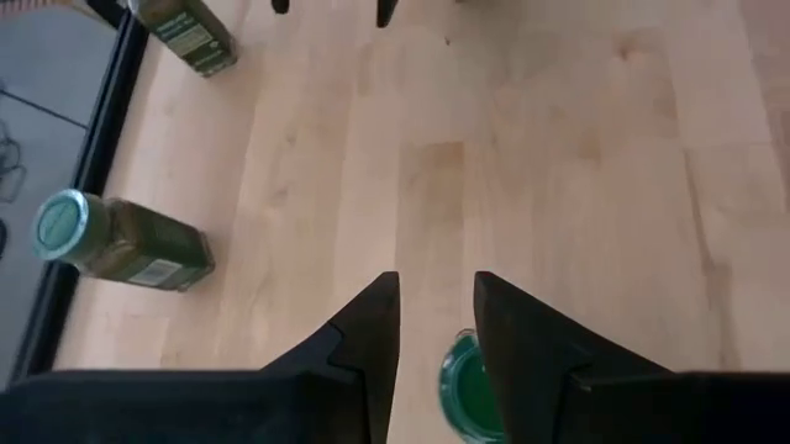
If the gripper visits the green lid at (72, 220) and then comes home, is the homeward part of the trip rightward as seen from the wrist camera?
Answer: Yes.
Fill the blank with right or left so the sentence is incorrect for the camera view: 'The gripper is not to the ___ of the green lid at (72, 220).'
Answer: Right.
